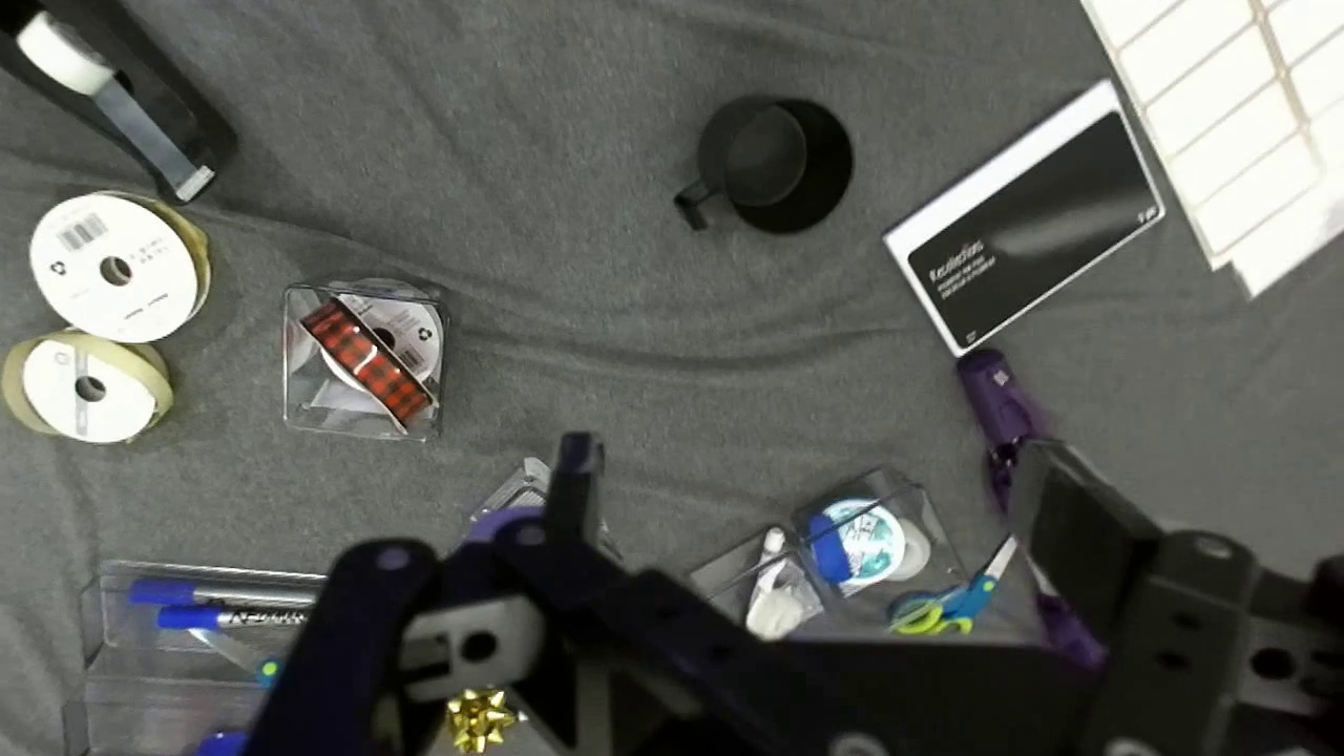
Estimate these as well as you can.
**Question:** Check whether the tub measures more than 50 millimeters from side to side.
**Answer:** yes

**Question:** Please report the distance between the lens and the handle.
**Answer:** 538 millimeters

